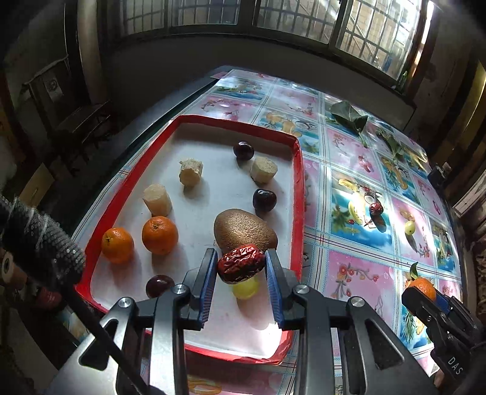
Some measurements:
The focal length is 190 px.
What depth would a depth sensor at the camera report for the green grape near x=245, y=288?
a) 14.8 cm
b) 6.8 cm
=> a) 14.8 cm
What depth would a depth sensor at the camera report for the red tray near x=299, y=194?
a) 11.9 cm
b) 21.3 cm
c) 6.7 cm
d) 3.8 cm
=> b) 21.3 cm
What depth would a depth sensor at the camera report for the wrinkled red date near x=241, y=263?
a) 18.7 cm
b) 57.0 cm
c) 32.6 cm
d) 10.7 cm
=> d) 10.7 cm
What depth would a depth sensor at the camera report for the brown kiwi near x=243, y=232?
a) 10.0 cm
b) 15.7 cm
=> b) 15.7 cm
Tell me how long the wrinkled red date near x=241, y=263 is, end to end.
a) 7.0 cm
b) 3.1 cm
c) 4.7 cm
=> b) 3.1 cm
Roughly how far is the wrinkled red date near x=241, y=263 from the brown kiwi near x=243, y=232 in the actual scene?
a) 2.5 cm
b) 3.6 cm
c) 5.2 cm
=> c) 5.2 cm
